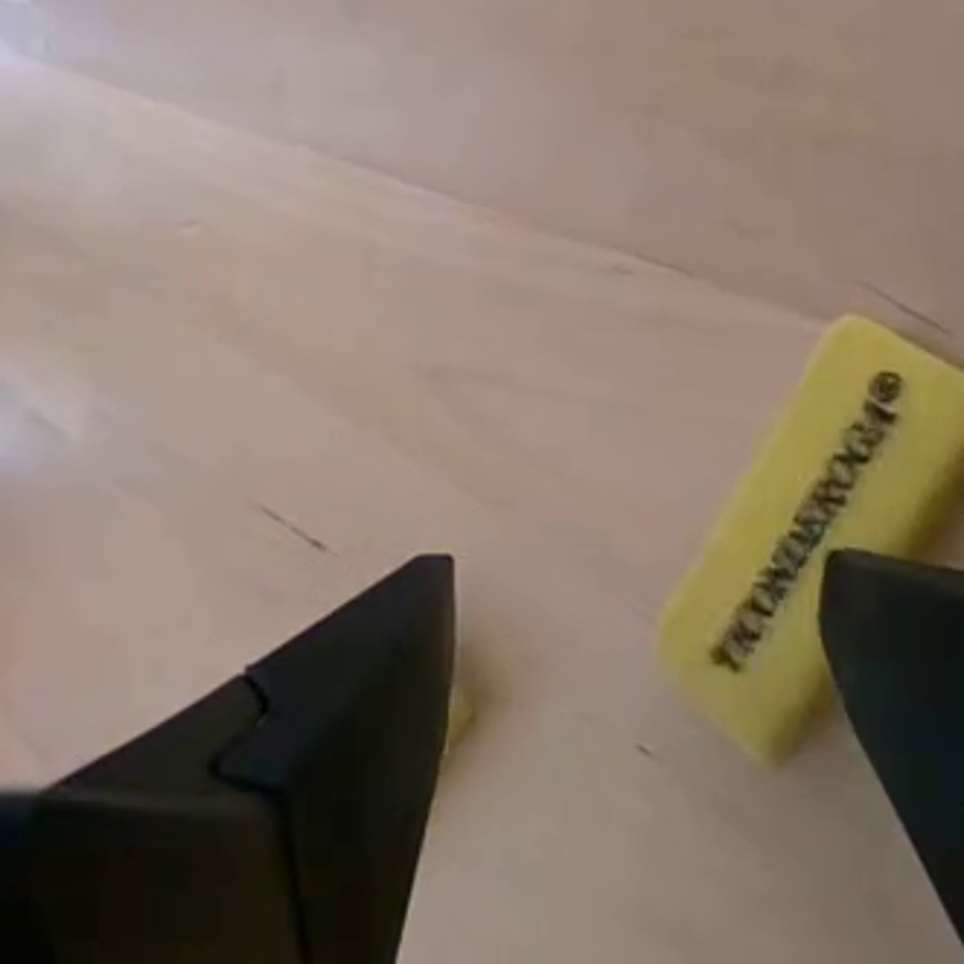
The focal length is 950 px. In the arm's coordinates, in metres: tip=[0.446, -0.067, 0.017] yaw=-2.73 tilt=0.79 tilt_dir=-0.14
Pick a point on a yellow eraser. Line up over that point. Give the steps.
Yellow eraser: pixel (872, 444)
Spot straight below the gripper: (735, 579)
Gap right in the picture ≈ 0.017 m
Gap up in the picture ≈ 0.017 m
Picture right, in the arm's axes = (cos(yaw), sin(yaw)) = (cos(-2.73), sin(-2.73)) = (-0.916, -0.400)
Picture up, in the arm's axes = (-sin(yaw), cos(yaw)) = (0.400, -0.916)
Move = gap right × picture right + gap up × picture up = 0.017 × (-0.916, -0.400) + 0.017 × (0.400, -0.916) = (-0.009, -0.022) m
Target = tip + move = (0.446, -0.067) + (-0.009, -0.022) = (0.437, -0.089) m
Length of the move = √((-0.009)² + (-0.022)²) = 0.024 m
Lined up before the move (within 0.02 m)? 0.024 ≥ 0.02, so no
